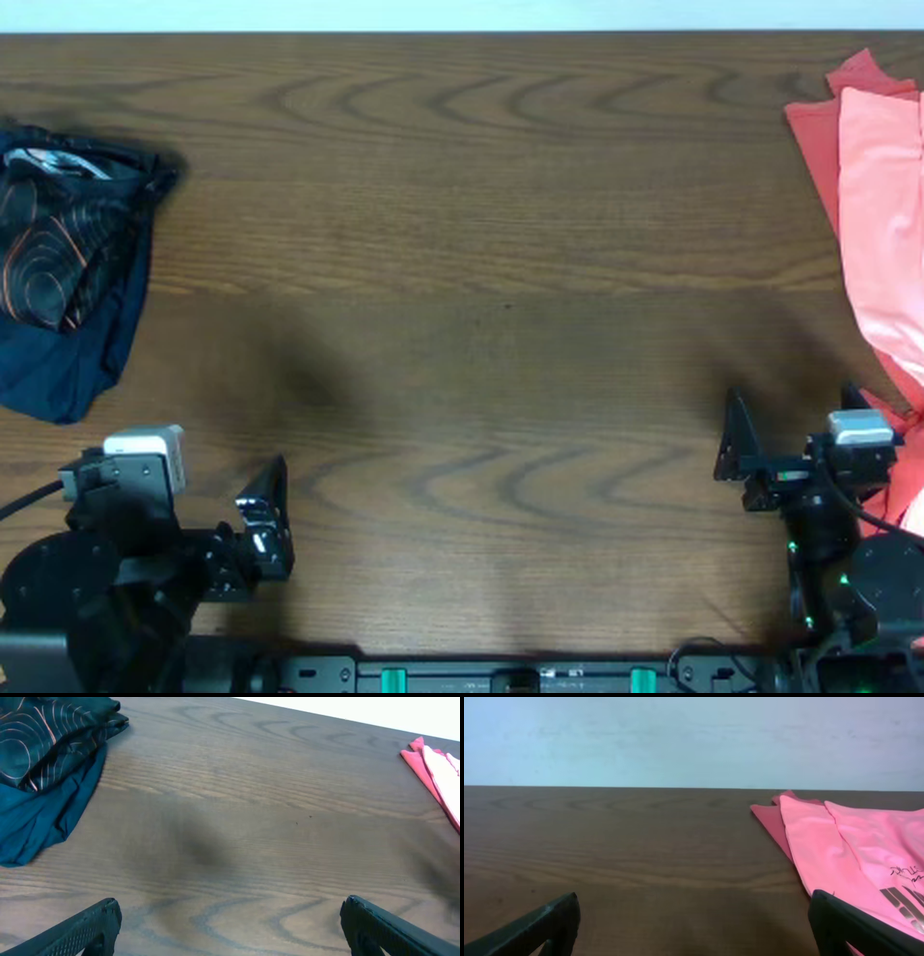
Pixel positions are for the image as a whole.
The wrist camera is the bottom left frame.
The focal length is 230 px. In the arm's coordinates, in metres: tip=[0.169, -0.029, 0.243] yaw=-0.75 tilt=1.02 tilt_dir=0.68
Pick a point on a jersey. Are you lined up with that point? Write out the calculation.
Jersey: at (40, 740)
Where the gripper would land if it went straight down: (187, 950)
Error right in the image ≈ -0.217 m
Error up in the image ≈ 0.223 m
Image right, in the arm's axes = (cos(yaw), sin(yaw)) = (cos(-0.75), sin(-0.75)) = (0.732, -0.682)
Image up, in the arm's axes = (-sin(yaw), cos(yaw)) = (0.682, 0.732)
Move = error right × image right + error up × image up = -0.217 × (0.732, -0.682) + 0.223 × (0.682, 0.732) = (-0.007, 0.311) m
Target = tip + move = (0.169, -0.029) + (-0.007, 0.311) = (0.162, 0.282) m
Length of the move = √((-0.007)² + 0.311²) = 0.311 m
Lined up (within 0.02 m)? 0.311 ≥ 0.02, so no
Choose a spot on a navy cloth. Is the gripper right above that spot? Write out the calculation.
Navy cloth: at (43, 815)
Where the gripper would land if it went straight down: (187, 950)
Error right in the image ≈ -0.218 m
Error up in the image ≈ 0.159 m
Image right, in the arm's axes = (cos(yaw), sin(yaw)) = (cos(-0.75), sin(-0.75)) = (0.732, -0.682)
Image up, in the arm's axes = (-sin(yaw), cos(yaw)) = (0.682, 0.732)
Move = error right × image right + error up × image up = -0.218 × (0.732, -0.682) + 0.159 × (0.682, 0.732) = (-0.051, 0.265) m
Target = tip + move = (0.169, -0.029) + (-0.051, 0.265) = (0.118, 0.236) m
Length of the move = √((-0.051)² + 0.265²) = 0.270 m
Lined up (within 0.02 m)? 0.270 ≥ 0.02, so no
